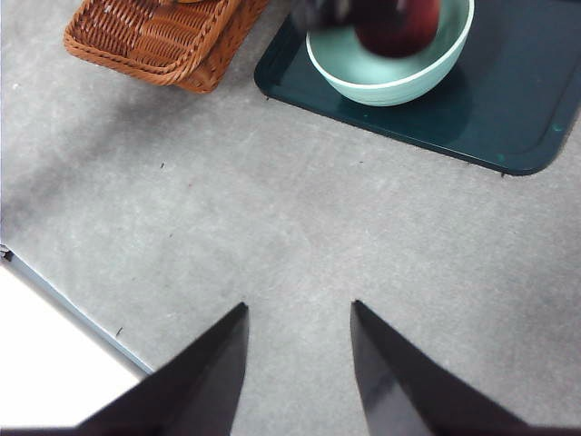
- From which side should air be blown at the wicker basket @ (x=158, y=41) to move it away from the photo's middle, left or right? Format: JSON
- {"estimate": "right"}
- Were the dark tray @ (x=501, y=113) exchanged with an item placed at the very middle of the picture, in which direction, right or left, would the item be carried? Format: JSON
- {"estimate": "right"}
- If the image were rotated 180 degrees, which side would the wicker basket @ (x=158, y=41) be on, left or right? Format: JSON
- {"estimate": "right"}
